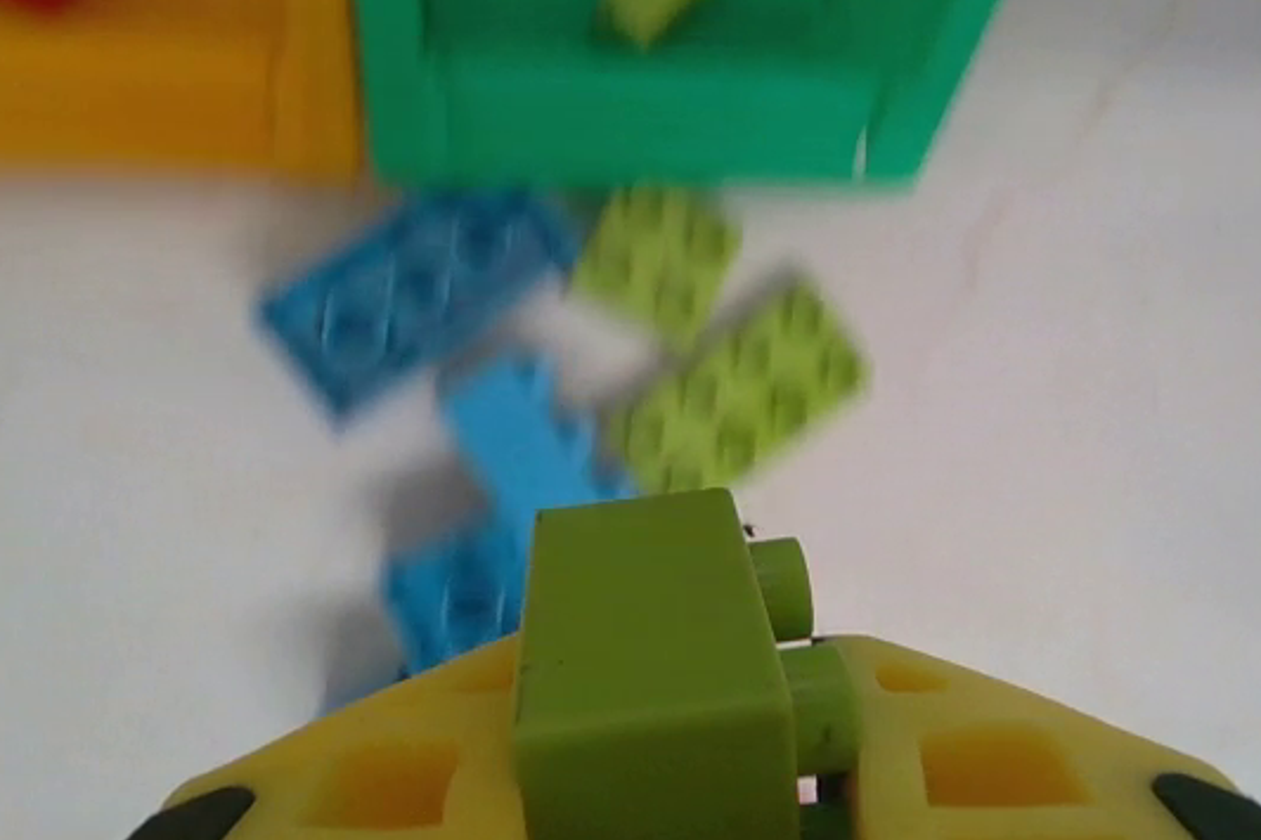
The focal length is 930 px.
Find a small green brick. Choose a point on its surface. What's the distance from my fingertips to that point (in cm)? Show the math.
Where the fingertips would meet: pixel (702, 683), depth ~ 9.4 cm
Small green brick: pixel (656, 256), depth ~ 21.2 cm
Forward = object depth - fingertip depth = 21.2 - 9.4 = 11.8 cm
Right of the fingertips ~ -0.9 cm
Down from the fingertips ~ -5.3 cm
Straight-line distance = sqrt(forward**2 + right**2 + down**2) = sqrt(11.8**2 + (-0.9)**2 + (-5.3)**2) = 13.0 cm
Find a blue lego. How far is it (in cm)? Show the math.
Position in the image: (441, 268)
Opposite edges: (295, 364), (547, 205)
Apparent span = sqrt((547 - 295)**2 + (364 - 205)**2) = 298 px
True span ~ 6.2 cm
Distance from the camera = focal length * true span / apparent span = 930 * 6.2 / 298 = 19.3 cm
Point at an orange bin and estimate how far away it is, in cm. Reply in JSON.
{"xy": [204, 55], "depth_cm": 16.8}
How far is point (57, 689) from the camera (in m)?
0.198
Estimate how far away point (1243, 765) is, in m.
0.263
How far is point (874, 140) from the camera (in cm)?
20.3
